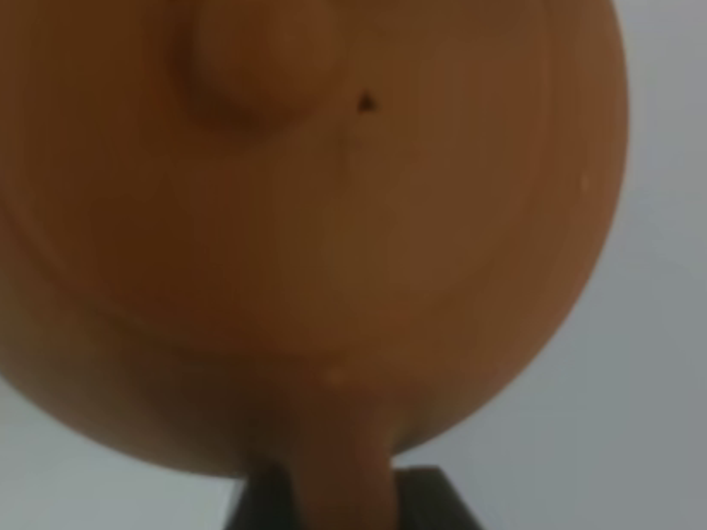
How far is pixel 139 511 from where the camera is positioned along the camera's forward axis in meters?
0.30

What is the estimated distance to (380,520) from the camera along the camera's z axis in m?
0.10

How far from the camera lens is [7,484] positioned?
24.3 centimetres

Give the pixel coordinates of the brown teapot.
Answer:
(251, 168)

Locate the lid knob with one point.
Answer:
(261, 45)

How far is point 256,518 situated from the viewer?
10.3cm

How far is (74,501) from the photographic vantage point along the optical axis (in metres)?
0.27

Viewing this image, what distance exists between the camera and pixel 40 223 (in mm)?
131

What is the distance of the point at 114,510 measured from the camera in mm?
288

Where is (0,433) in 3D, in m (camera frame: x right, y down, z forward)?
(-0.080, 0.038, 0.234)

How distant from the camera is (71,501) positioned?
0.27 metres
